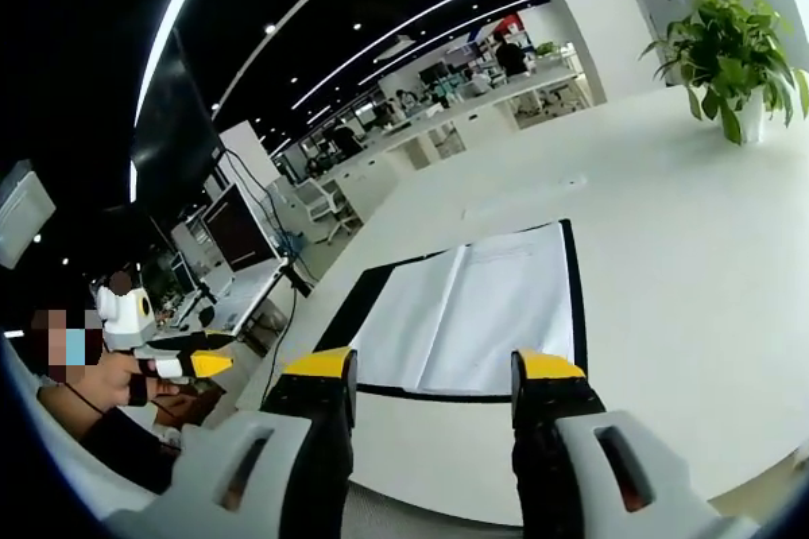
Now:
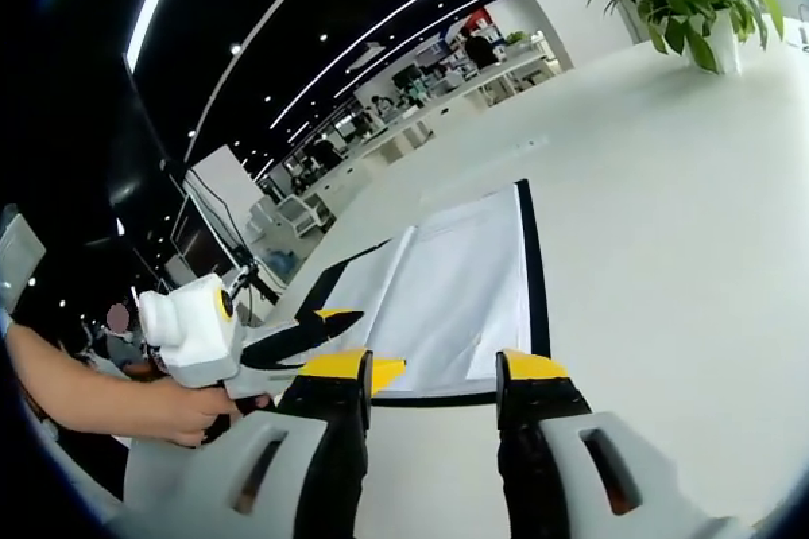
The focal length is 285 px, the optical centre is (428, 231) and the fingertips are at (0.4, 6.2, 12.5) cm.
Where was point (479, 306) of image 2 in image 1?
[536, 326]
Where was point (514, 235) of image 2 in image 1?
[561, 269]
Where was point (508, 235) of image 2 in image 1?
[557, 269]
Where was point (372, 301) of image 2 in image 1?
[432, 311]
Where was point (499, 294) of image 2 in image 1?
[552, 318]
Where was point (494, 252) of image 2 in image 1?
[546, 282]
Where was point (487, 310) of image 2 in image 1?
[543, 330]
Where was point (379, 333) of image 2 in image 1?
[444, 342]
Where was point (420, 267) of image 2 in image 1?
[478, 286]
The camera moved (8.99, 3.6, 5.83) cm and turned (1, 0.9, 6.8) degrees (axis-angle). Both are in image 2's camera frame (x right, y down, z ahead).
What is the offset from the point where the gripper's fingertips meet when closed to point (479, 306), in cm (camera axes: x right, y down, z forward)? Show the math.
Same point in image 1: (536, 326)
Lens distortion: too large to triangulate
Depth by eye ≈ 25.0 cm
Right of the camera ≈ 4.6 cm
Down from the camera ≈ 6.9 cm
Offset = (right, down, depth) - fingertips = (4.6, 6.9, 25.0) - (0.4, 6.2, 12.5) = (4.2, 0.7, 12.5) cm
Between the fingers? no
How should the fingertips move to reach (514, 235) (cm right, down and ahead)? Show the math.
Same point in image 1: (561, 269)
Lens distortion: too large to triangulate
Depth by eye ≈ 30.9 cm
Right of the camera ≈ 9.6 cm
Down from the camera ≈ 0.4 cm
Offset = (right, down, depth) - fingertips = (9.6, 0.4, 30.9) - (0.4, 6.2, 12.5) = (9.2, -5.8, 18.4) cm
Between the fingers? no
